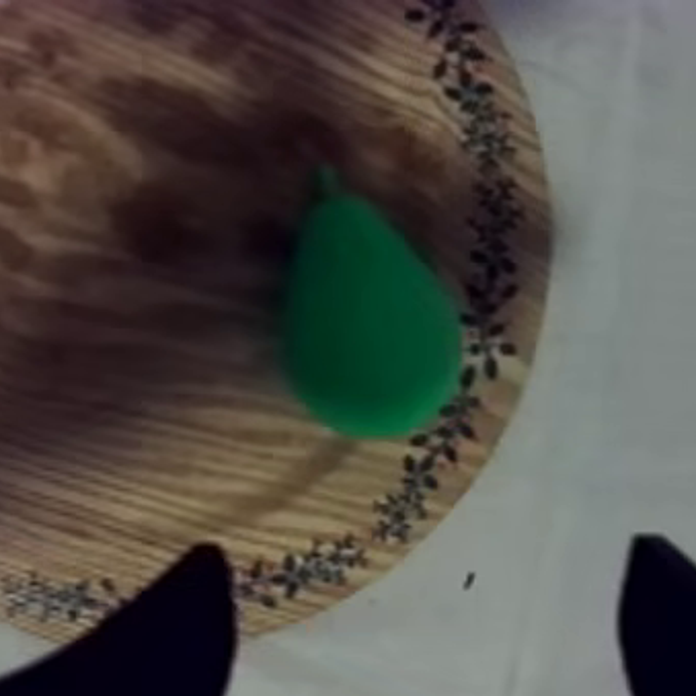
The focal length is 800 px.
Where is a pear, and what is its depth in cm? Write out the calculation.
Pixel: (372, 323)
Endpoints: (372, 204), (372, 436)
Apparent span = 436 - 204 = 232 px
Physical span ~ 7.6 cm
Depth = focal length * physical span / apparent span = 800 * 7.6 / 232 = 26.2 cm
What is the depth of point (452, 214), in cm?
29.0
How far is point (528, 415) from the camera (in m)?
0.33
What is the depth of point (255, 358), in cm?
28.5
